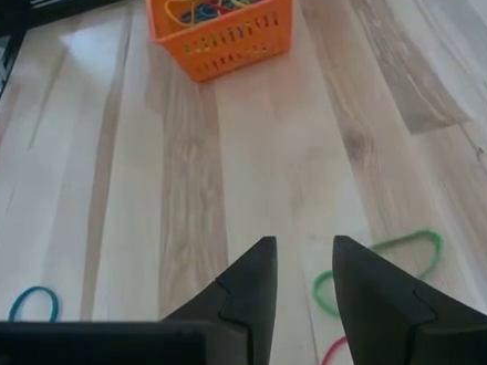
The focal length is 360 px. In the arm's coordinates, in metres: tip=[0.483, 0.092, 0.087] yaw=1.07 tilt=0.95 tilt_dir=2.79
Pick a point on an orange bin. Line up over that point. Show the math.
Orange bin: pixel (215, 47)
Going straight down, the gripper lands at: (330, 322)
Offset right in the picture ~ -0.070 m
Offset up in the picture ~ 0.202 m
Picture right, in the arm's axes = (cos(yaw), sin(yaw)) = (cos(1.07), sin(1.07)) = (0.480, 0.877)
Picture up, in the arm's axes = (-sin(yaw), cos(yaw)) = (-0.877, 0.480)
Move = offset right * picture right + offset up * picture up = -0.070 * (0.480, 0.877) + 0.202 * (-0.877, 0.480) = (-0.211, 0.036) m
Target = tip + move = (0.483, 0.092) + (-0.211, 0.036) = (0.272, 0.128) m
Distance to move = sqrt((-0.211)**2 + 0.036**2) = 0.214 m
Already lined up (within 0.02 m)? 0.214 >= 0.02, so no
